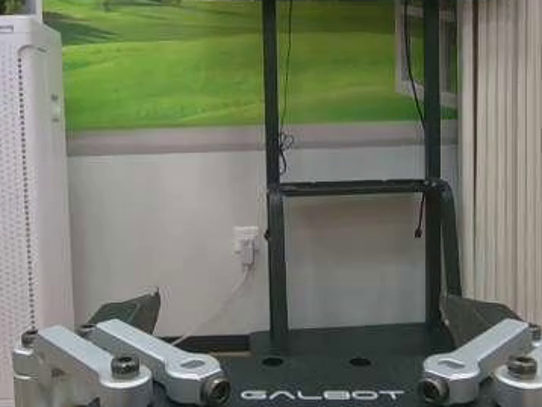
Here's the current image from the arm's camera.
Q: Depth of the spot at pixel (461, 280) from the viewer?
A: Its depth is about 196.7 cm.
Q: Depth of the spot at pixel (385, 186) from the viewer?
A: Its depth is about 179.1 cm.
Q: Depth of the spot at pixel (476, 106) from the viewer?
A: Its depth is about 187.2 cm.
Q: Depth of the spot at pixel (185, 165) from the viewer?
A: Its depth is about 201.1 cm.
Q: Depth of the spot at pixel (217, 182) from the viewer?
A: Its depth is about 202.3 cm.
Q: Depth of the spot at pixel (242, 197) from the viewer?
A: Its depth is about 203.3 cm.
